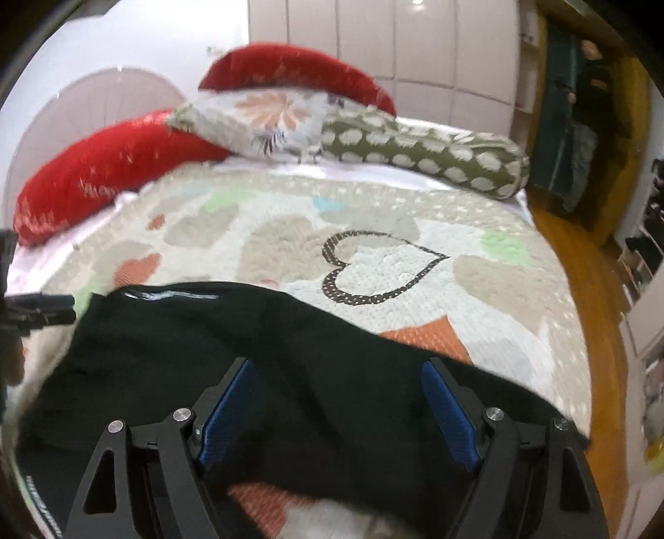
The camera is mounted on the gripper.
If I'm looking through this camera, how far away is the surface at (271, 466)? About 4.9 inches
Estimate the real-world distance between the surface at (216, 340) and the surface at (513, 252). About 13.4 inches
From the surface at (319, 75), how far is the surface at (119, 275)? About 27.9 inches
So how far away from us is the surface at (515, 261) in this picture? About 9.8 inches
